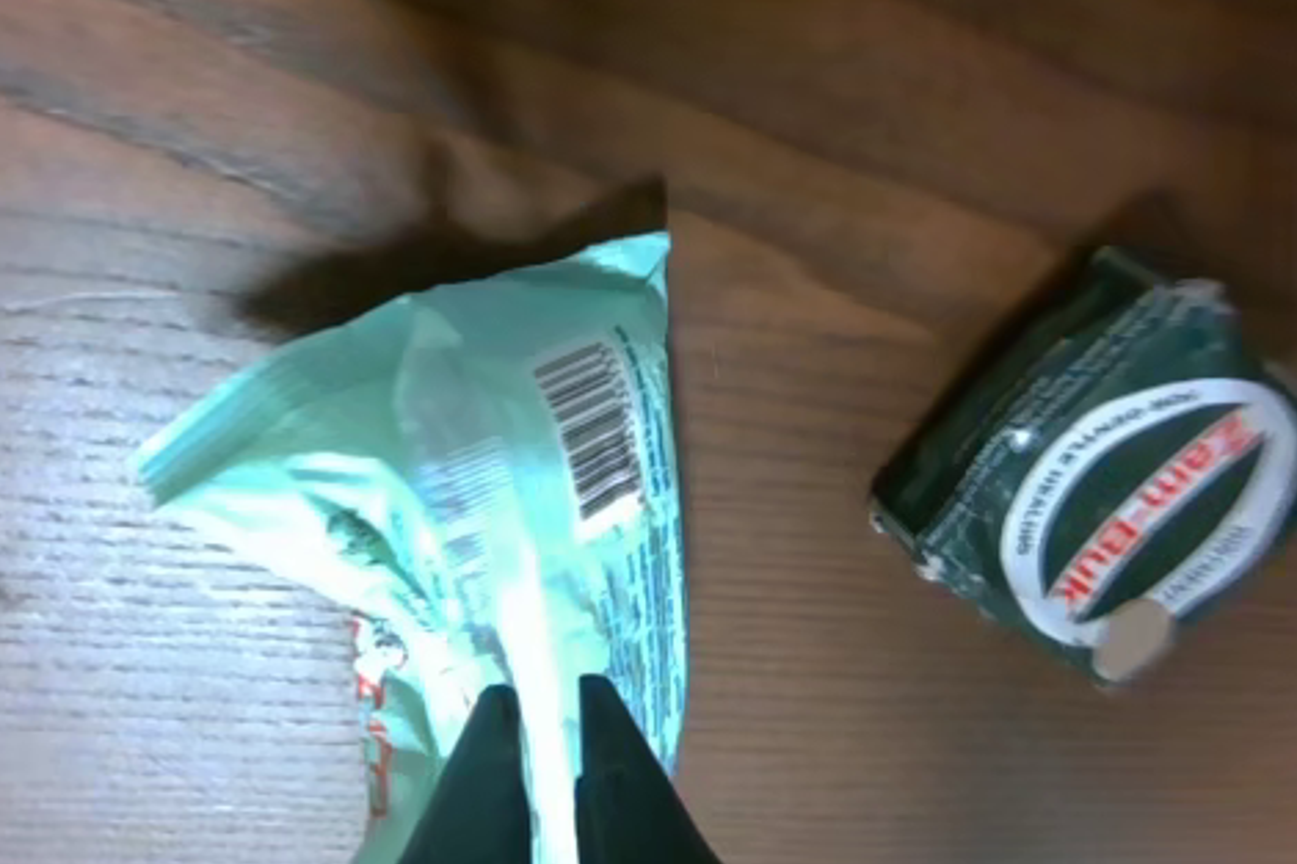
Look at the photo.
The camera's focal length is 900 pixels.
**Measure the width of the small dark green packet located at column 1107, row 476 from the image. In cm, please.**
6.1 cm

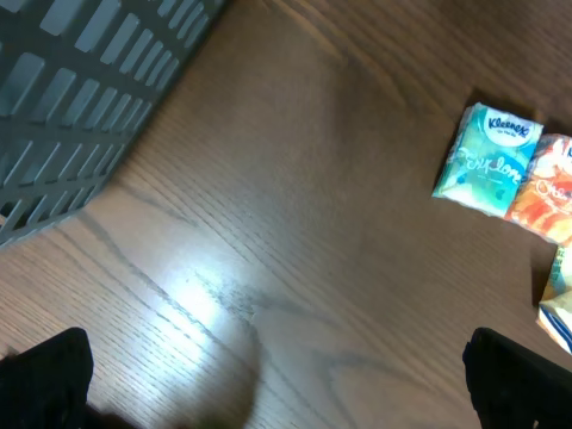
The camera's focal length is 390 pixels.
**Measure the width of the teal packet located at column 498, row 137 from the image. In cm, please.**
5.4 cm

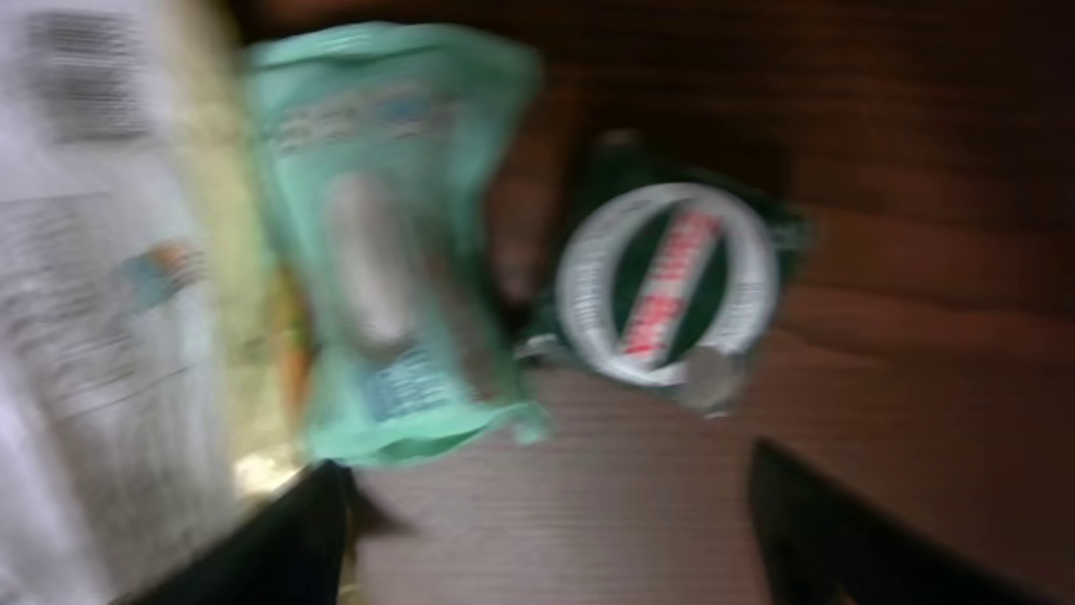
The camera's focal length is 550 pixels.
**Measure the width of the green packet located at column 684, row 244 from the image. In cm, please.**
6.0 cm

